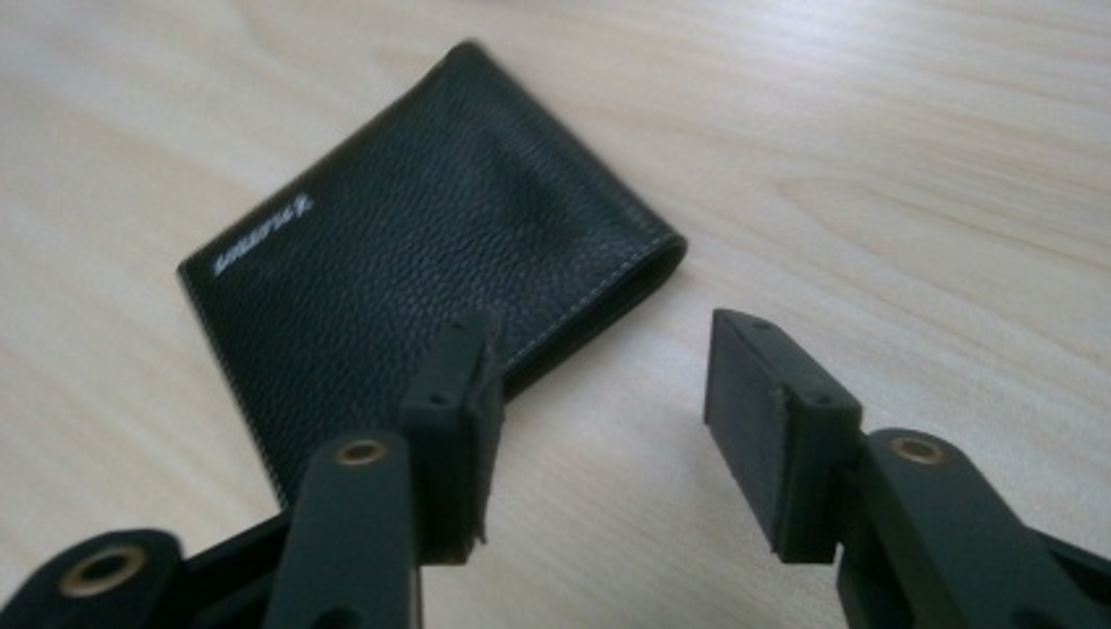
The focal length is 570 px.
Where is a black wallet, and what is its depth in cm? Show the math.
Location: (459, 216)
Edge pixels: (243, 413), (581, 147)
Size in the image = √((581 - 243)² + (413 - 147)²) = 430 px
Physical size ≈ 11.8 cm
Distance from the camera = focal length × physical size / size in the image = 570 × 11.8 / 430 = 15.6 cm
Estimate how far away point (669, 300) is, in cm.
14.9
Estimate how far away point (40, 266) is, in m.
0.196
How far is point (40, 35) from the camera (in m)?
0.242
